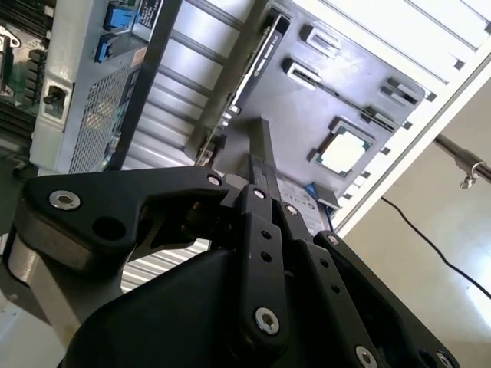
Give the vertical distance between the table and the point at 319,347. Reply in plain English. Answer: Its height is 0.313 m.
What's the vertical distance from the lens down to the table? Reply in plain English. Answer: It's 0.353 m up.
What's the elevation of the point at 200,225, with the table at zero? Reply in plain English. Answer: Its height is 0.266 m.
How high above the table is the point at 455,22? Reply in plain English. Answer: It's 0.000 m up.
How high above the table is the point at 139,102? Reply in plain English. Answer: Its height is 0.020 m.
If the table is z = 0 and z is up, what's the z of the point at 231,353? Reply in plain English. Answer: It's 0.320 m up.
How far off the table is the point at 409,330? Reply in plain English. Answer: It's 0.303 m up.
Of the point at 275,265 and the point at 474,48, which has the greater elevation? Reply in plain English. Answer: It's the point at 275,265.
